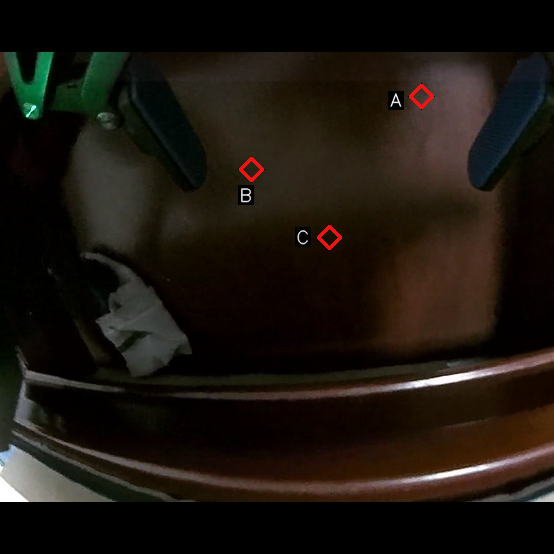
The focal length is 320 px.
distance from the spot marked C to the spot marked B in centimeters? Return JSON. {"estimate_cm": 6.3}
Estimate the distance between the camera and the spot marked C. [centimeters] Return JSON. {"estimate_cm": 18.9}
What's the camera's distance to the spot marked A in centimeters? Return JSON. {"estimate_cm": 14.2}
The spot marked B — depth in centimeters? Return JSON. {"estimate_cm": 18.2}
